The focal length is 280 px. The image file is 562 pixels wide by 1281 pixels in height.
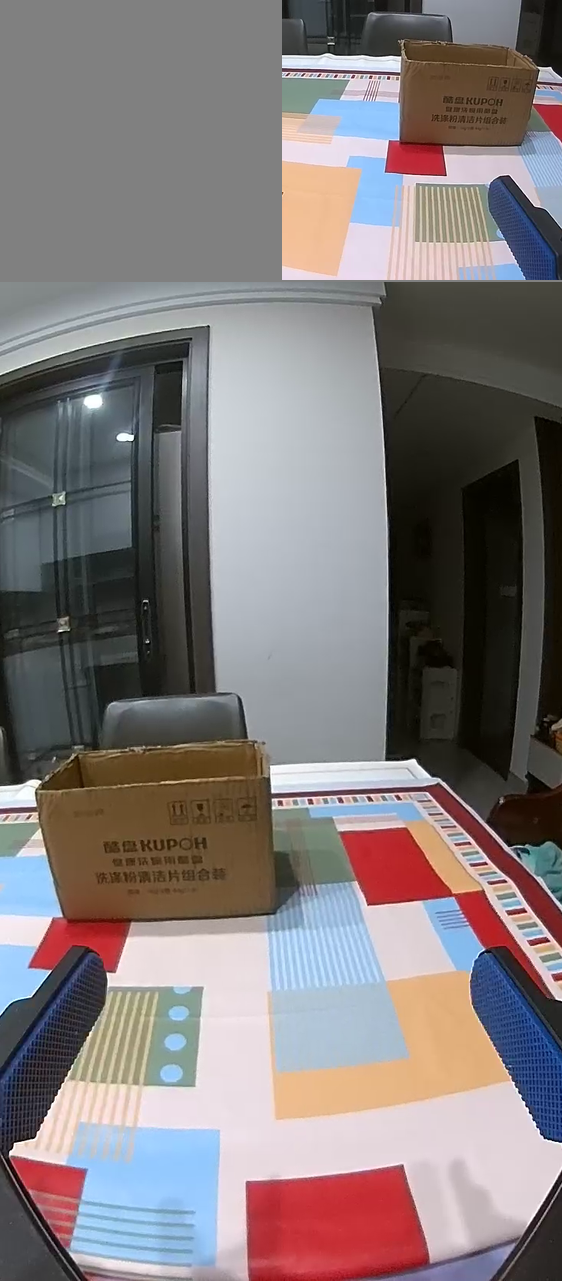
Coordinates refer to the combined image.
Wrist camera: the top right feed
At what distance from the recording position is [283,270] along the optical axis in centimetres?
26.5

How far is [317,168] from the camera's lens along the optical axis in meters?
0.419

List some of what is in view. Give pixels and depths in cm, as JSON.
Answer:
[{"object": "open brown cardboard box", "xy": [467, 98], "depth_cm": 44.7}, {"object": "colourful patchwork tablecloth", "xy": [303, 221], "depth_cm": 33.0}]

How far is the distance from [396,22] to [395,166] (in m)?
0.830

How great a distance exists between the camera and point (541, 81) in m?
0.822

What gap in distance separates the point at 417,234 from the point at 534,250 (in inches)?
10.78

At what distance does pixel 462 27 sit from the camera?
1523mm

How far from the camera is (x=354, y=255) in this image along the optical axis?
0.303 meters

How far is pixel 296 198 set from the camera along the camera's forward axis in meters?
0.360

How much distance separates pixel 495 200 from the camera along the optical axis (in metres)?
0.113

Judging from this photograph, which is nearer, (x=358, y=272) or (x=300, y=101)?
(x=358, y=272)

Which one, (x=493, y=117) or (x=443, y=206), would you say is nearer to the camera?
(x=443, y=206)

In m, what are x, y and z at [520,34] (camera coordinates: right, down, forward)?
(1.390, -1.358, 3.456)

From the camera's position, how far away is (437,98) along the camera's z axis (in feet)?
1.459

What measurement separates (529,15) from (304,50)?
10.804 feet

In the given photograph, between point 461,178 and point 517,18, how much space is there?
140.0cm

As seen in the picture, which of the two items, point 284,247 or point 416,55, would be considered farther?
point 416,55

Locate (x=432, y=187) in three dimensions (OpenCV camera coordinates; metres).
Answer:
(0.017, 0.070, 0.413)
